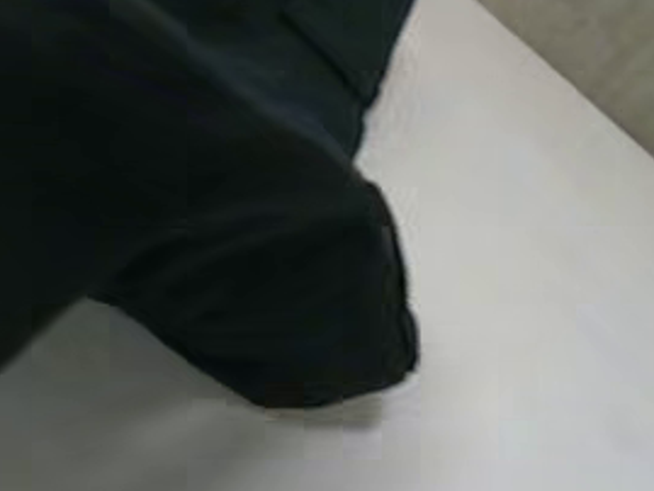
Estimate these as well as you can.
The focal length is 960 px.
[request] What's the z-distance of the spot at (x=460, y=394) from the camera?
[reply] approximately 32.5 cm
[request] Please tell me the depth of the spot at (x=431, y=93) as seen from the camera.
[reply] approximately 52.8 cm
[request] which is nearer, the spot at (x=307, y=475) or the spot at (x=468, y=441)
[reply] the spot at (x=307, y=475)
[request] What's the spatial distance between the spot at (x=468, y=441) and the spot at (x=460, y=394)?
[reply] approximately 1.9 cm
